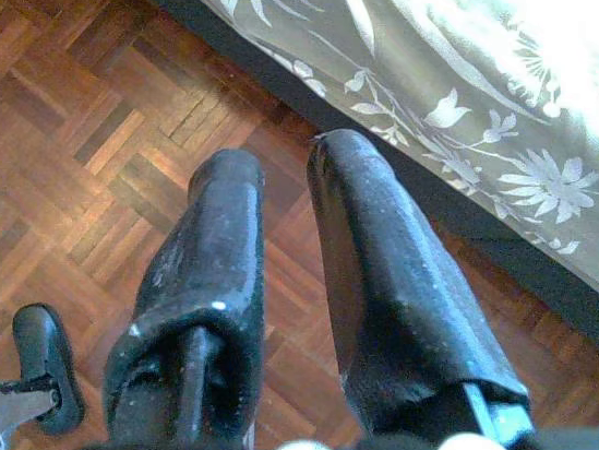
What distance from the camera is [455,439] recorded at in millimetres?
65

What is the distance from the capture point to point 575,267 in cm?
48.6

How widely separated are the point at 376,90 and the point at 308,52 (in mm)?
90

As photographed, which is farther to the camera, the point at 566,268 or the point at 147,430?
the point at 566,268

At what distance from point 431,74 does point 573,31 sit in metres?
0.104

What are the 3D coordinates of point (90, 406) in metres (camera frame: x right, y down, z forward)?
(-0.330, 0.285, 0.679)

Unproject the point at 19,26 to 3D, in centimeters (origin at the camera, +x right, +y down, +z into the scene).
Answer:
(-47.3, -33.4, 69.7)

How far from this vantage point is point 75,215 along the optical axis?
691 millimetres

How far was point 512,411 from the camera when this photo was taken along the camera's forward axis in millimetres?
72

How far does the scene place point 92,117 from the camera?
0.699 meters

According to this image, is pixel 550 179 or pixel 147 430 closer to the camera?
pixel 147 430

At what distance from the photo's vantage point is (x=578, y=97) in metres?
0.334

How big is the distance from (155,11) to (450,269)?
30.87 inches

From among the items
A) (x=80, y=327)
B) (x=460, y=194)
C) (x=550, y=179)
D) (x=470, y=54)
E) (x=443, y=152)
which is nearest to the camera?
(x=470, y=54)

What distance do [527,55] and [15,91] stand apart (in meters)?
0.746

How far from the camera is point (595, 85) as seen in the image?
33.0 cm

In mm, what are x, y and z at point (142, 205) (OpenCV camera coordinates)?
(-258, -32, 700)

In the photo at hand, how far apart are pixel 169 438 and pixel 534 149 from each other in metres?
0.392

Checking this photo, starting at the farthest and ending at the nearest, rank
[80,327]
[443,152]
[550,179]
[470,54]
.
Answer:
[80,327] → [443,152] → [550,179] → [470,54]

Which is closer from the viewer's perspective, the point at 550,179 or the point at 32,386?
the point at 550,179

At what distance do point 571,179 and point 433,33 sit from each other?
0.173 metres

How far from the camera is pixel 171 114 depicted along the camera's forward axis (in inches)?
27.90

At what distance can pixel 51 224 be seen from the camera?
2.257 ft
